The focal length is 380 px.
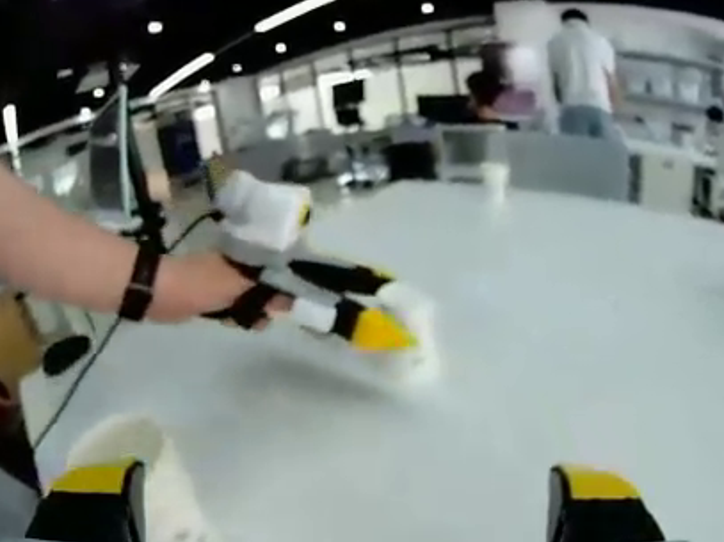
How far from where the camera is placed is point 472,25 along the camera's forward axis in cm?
451.8

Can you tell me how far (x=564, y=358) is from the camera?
1.126ft

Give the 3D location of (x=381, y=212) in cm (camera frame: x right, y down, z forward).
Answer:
(4.8, -14.3, 91.3)

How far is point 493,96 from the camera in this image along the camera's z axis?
196.4 centimetres

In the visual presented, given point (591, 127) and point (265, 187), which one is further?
point (591, 127)

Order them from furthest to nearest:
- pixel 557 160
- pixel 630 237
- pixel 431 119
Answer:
pixel 431 119 > pixel 557 160 > pixel 630 237

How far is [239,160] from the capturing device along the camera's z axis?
499.2 centimetres

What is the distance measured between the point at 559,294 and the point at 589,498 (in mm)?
439

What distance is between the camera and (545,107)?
2833mm

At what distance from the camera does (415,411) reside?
31.3 centimetres

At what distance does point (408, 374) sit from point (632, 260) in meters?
0.465

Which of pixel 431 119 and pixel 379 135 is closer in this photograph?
pixel 431 119

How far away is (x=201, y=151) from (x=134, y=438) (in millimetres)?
5676

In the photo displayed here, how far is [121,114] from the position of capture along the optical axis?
49.5cm

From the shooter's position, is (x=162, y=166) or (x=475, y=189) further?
(x=162, y=166)

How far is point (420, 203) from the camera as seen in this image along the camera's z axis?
955mm

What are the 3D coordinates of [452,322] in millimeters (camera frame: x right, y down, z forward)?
(108, 60, 436)

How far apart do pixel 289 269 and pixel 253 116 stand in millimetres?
5572

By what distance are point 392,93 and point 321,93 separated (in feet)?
3.457

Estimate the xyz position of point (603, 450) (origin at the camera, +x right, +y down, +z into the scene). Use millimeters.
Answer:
(196, 137, 231)

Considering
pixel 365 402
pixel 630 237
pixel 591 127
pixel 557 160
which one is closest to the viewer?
pixel 365 402

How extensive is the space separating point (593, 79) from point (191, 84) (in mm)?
5276

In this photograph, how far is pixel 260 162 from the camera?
508.9cm
